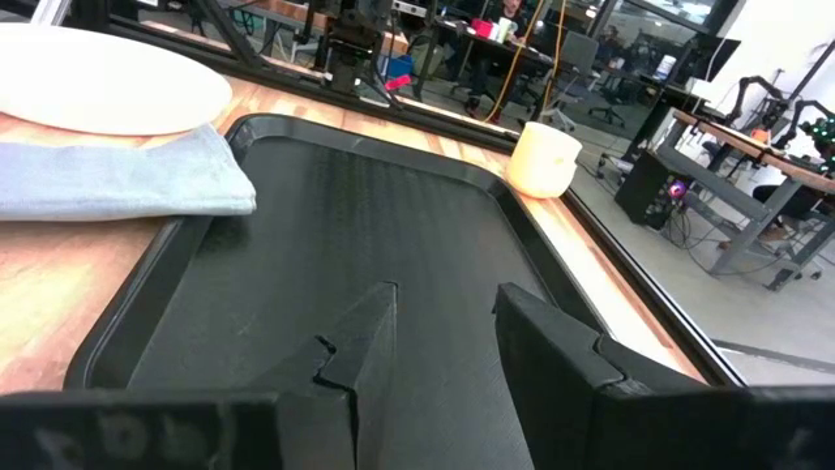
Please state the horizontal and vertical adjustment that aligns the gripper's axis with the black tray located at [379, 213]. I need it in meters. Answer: Left: 0.050 m / down: 0.079 m
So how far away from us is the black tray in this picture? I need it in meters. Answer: 0.444 m
